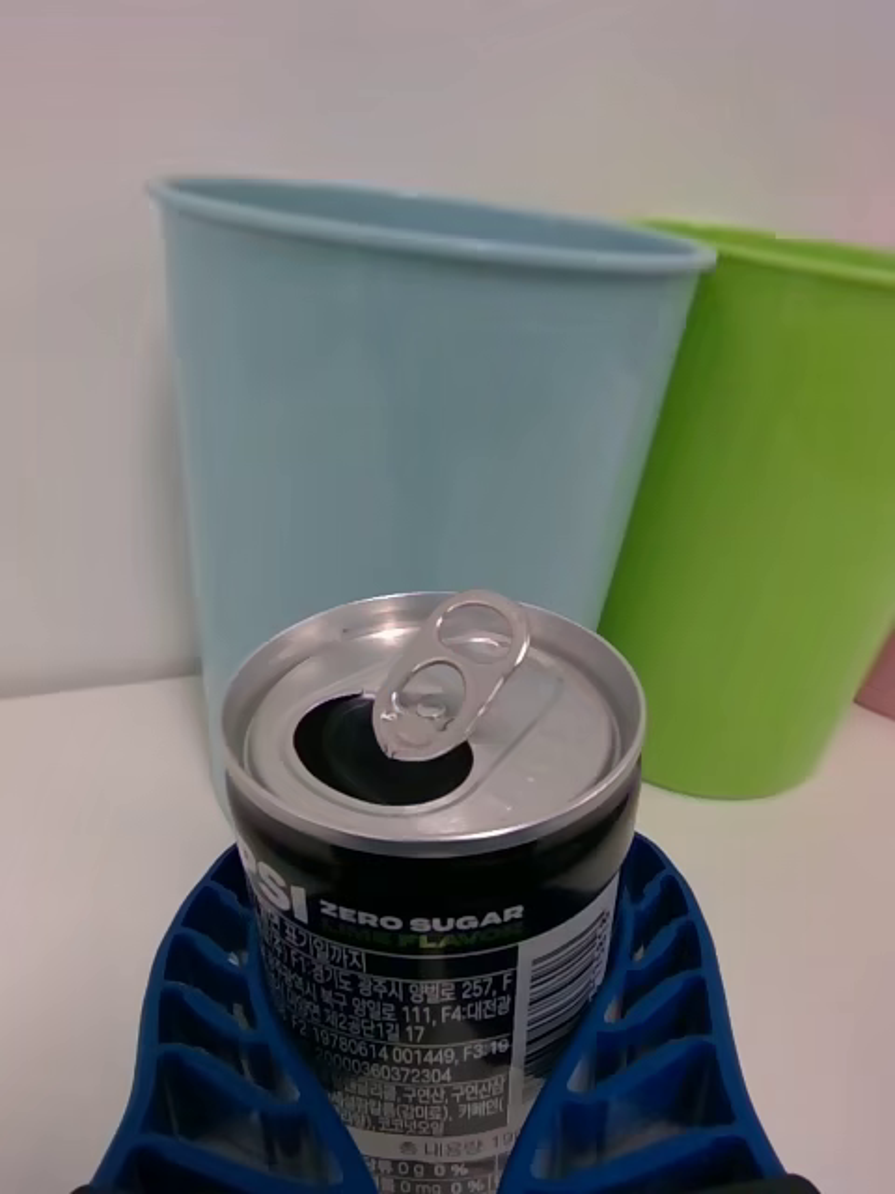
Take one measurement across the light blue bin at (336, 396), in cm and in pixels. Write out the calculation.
Physical size ≈ 13.9 cm
Edges: (186, 464), (657, 415)
Size in the image = √((657 − 186)² + (464 − 415)²) = 474 px
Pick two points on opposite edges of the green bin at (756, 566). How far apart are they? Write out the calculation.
Physical size ≈ 26.3 cm
Edges: (715, 796), (816, 244)
Size in the image = √((816 − 715)² + (796 − 244)²) = 561 px
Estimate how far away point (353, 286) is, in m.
0.160
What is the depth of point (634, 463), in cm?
21.5
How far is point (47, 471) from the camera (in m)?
0.295
